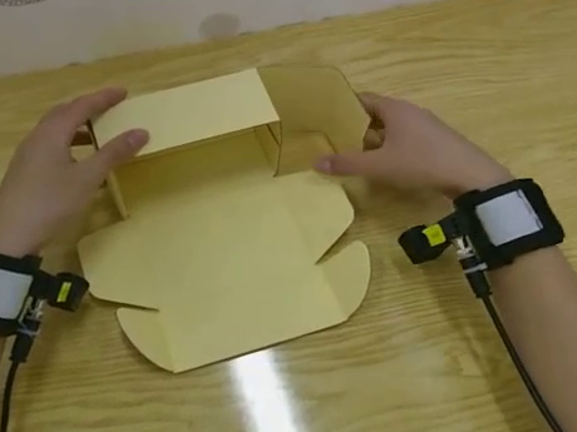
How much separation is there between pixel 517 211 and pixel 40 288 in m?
0.326

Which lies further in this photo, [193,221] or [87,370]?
[193,221]

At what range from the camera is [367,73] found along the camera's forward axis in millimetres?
614

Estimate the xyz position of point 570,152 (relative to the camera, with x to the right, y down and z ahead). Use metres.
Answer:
(0.257, -0.065, 0.575)

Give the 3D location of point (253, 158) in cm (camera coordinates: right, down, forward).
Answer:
(-3.3, -6.0, 55.6)

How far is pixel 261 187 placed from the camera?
1.786 ft

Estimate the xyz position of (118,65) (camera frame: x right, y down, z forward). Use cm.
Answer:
(-17.7, -17.4, 60.0)

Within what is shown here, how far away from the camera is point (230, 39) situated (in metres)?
0.630

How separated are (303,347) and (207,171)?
19.8cm

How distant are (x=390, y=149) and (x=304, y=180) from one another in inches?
3.97

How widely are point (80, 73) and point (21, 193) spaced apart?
0.877 feet

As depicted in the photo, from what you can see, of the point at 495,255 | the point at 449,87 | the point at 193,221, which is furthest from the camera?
the point at 449,87

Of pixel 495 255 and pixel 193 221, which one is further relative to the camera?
pixel 193 221

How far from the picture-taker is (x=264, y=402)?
0.450m

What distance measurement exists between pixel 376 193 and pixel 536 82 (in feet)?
0.717

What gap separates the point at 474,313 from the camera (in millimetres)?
500

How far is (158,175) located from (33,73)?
19.6 cm

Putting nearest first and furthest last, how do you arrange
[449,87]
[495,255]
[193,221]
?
[495,255], [193,221], [449,87]

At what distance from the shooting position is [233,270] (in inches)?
19.72

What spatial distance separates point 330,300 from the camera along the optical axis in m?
0.493

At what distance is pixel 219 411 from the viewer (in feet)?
1.460

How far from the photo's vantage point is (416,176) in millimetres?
461
